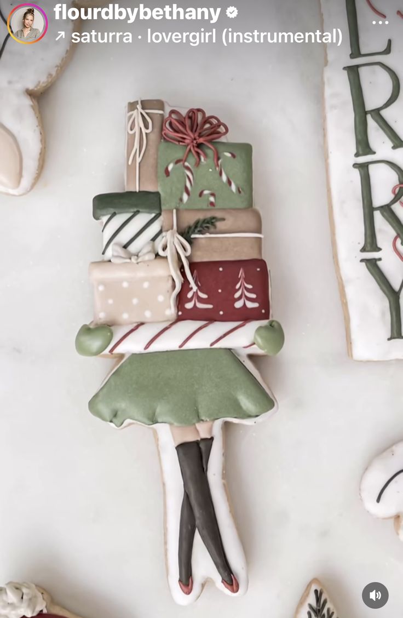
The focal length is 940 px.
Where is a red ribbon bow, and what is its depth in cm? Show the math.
Position in the image: (194, 132)
Endpoints: (163, 121), (218, 139)
Size in pixels = √((218 − 163)² + (139 − 121)²) = 58 px
Physical size ≈ 1.4 cm
Distance from the camera = focal length × physical size ÷ size in pixels = 940 × 1.4 ÷ 58 = 22.7 cm
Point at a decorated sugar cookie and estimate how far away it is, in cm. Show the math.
Position in the image: (183, 322)
Endpoints: (172, 110), (198, 593)
Size in pixels = √((198 − 172)² + (593 − 110)²) = 484 px
Physical size ≈ 11.9 cm
Distance from the camera = focal length × physical size ÷ size in pixels = 940 × 11.9 ÷ 484 = 23.1 cm
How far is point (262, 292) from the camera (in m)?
0.23
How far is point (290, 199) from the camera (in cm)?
25.0
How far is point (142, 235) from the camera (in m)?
0.23
